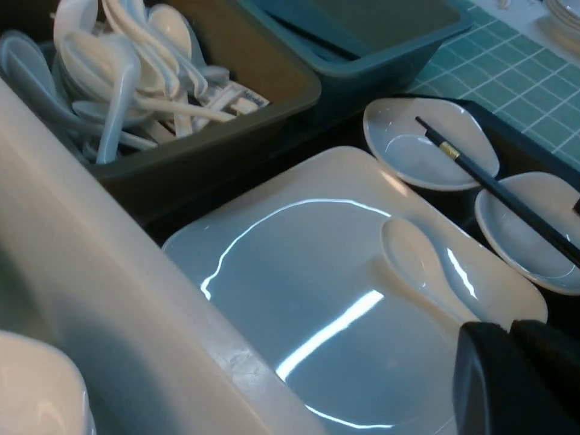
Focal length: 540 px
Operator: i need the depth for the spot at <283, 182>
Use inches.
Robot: About 18.6 in
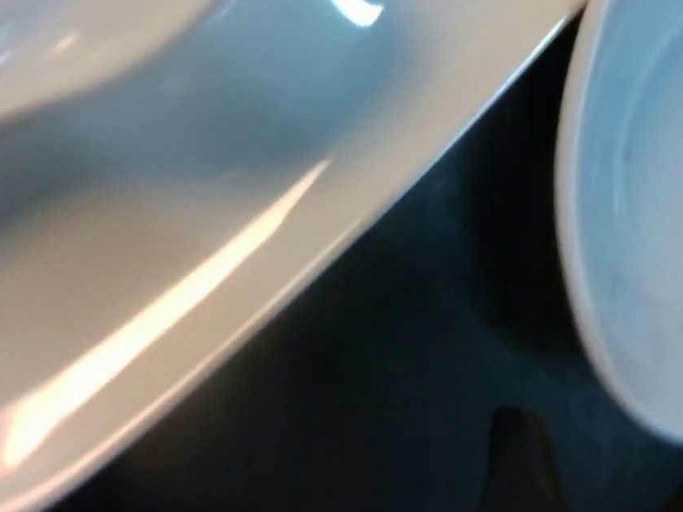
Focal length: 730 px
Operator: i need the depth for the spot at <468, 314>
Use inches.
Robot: About 6.7 in
